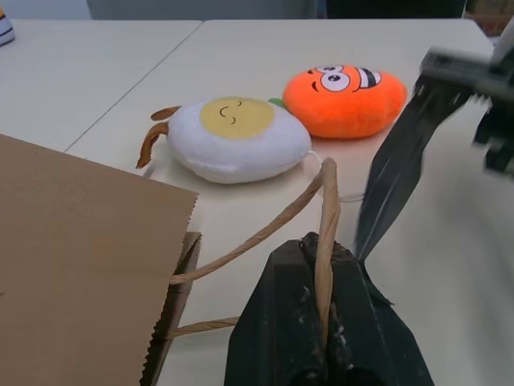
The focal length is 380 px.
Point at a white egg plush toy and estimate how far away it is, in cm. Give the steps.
Position in the image: (232, 140)
Edge pixels: (145, 140), (310, 140)
Size in pixels = 310 - 145 = 165 px
Actual size ~ 11.0 cm
Distance = focal length * actual size / size in pixels = 380 * 11.0 / 165 = 25.3 cm
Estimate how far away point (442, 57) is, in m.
0.135
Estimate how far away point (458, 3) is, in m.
0.797
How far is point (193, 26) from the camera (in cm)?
53.2
